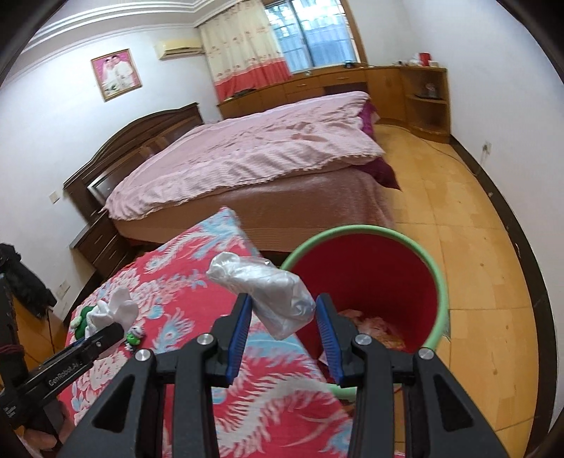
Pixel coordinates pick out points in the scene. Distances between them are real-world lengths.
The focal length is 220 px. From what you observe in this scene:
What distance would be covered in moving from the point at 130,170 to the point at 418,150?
2.76 metres

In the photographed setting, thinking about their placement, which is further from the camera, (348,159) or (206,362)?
(348,159)

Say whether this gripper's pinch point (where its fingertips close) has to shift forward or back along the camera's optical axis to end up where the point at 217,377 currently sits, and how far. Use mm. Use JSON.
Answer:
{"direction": "back", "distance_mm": 65}

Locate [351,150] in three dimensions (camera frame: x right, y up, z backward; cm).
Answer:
(20.9, 28.9, -59.5)

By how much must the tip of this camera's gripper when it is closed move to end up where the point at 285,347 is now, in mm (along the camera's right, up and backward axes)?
(1, -67, -73)

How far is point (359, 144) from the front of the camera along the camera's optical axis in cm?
60.2

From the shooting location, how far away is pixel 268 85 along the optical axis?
252.9 centimetres

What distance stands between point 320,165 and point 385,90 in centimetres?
227.8

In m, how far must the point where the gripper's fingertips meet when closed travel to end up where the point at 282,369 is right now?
0.10

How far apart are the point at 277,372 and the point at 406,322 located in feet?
0.99

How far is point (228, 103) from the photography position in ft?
9.11

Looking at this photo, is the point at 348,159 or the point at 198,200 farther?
the point at 198,200

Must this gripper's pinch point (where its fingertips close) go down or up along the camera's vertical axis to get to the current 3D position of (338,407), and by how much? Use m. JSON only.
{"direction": "down", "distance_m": 0.103}

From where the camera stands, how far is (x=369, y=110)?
1502mm

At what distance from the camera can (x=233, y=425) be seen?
0.492 ft

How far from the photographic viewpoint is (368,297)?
39.9 cm

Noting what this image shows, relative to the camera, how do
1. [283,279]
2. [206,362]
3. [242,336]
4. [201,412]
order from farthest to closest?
[283,279] > [242,336] > [206,362] > [201,412]

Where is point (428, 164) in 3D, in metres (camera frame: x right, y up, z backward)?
(1.154, 0.640, -1.344)

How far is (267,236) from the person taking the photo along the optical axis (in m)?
0.85

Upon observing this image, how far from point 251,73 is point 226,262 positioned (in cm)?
346.8

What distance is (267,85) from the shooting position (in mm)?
2529

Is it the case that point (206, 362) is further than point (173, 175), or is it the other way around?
point (173, 175)

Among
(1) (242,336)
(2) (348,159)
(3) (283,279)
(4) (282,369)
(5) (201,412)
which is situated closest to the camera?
(5) (201,412)

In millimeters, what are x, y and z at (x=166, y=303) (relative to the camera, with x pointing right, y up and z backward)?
(-185, -93, -301)

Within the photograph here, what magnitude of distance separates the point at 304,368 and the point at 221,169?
86.0 cm

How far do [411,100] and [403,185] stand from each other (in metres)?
1.34

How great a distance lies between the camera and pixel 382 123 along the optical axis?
87.68 inches
